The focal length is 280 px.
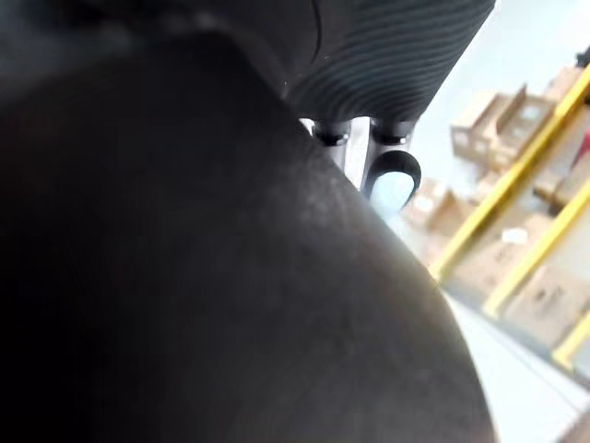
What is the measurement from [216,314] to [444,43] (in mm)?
87

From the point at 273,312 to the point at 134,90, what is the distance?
64mm

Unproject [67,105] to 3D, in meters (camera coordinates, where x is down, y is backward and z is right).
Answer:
(-0.029, -0.064, -0.051)

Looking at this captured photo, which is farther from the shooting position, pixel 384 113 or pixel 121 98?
pixel 384 113

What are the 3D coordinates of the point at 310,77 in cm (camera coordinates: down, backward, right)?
(-4.3, -7.7, 0.6)

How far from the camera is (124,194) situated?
6.2 centimetres

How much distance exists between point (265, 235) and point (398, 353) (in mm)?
46

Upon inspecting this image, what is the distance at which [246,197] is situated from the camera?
2.81 inches

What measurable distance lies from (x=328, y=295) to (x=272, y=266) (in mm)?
16

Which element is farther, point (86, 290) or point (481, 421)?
point (481, 421)

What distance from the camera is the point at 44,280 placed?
0.055 meters

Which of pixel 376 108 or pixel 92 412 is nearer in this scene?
pixel 92 412

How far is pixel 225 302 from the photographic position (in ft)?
0.203

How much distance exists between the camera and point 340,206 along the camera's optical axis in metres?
0.084

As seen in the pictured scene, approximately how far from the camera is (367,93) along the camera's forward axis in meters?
0.085

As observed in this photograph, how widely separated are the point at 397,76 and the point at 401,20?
1.6 centimetres

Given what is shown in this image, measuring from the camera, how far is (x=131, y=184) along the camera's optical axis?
0.063 meters

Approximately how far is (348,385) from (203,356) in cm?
3.3

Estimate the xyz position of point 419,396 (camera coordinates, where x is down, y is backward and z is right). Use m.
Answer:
(0.041, -0.070, 0.033)

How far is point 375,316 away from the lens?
7.4cm

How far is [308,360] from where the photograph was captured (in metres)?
0.063
